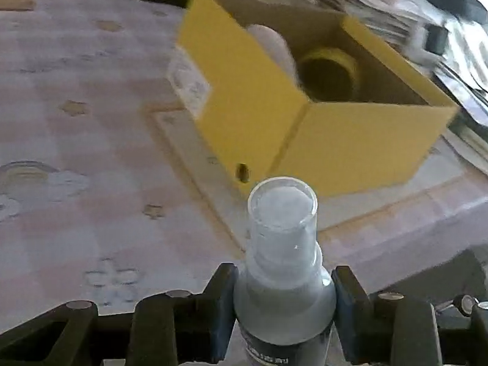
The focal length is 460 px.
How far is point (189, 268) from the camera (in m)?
0.33
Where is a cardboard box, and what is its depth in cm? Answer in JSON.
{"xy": [260, 123], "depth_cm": 38.2}
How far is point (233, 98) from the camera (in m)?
0.41
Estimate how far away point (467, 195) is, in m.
0.60
